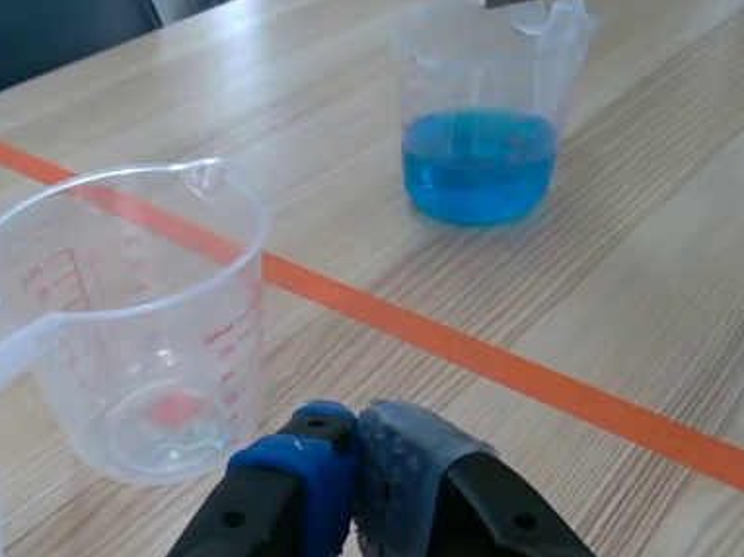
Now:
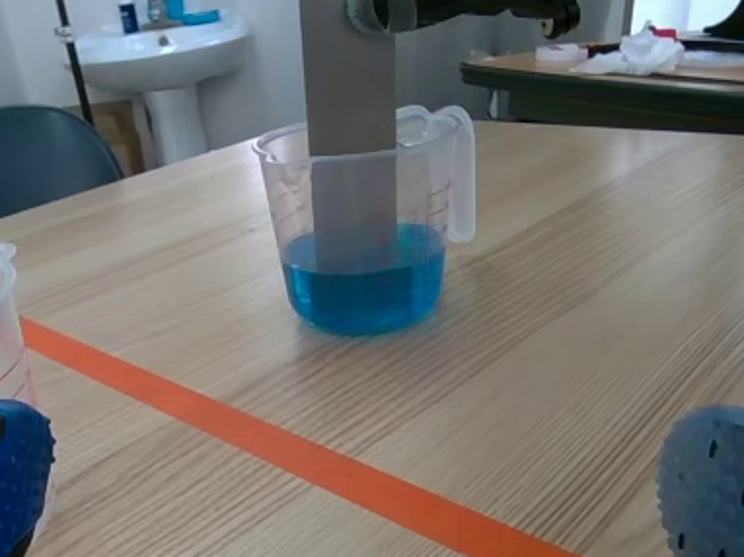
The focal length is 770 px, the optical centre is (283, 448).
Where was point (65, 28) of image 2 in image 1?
out of view
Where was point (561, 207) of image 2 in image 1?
[635, 82]
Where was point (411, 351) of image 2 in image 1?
[528, 242]
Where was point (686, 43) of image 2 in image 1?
out of view
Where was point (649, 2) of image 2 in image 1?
out of view
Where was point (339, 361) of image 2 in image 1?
[463, 251]
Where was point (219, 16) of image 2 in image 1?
out of view
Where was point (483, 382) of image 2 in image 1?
[603, 276]
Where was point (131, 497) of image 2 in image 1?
[317, 385]
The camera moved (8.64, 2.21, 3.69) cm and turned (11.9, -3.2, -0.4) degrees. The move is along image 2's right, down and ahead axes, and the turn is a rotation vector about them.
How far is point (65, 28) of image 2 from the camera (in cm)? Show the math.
Match in image 1: out of view, so can't triangulate
Estimated depth ~ 211.3 cm
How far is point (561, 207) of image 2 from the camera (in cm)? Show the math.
Match in image 1: (635, 82)
Lens distortion: small
With the camera's turn undone = (635, 82) rotated by (-11.9, 3.2, 0.4) degrees = (663, 258)
Parallax in x = 663 - 561 = 102 px
Pixels from centre = 663 - 283 = 380 px
Depth = (focal length * move right - pixels from centre * move ahead) / parallax = (770 * 8.64 - 380 * 3.69) / 102 = (6652.8 - 1402.2) / 102 = 5250.6 / 102 = 51.5 cm
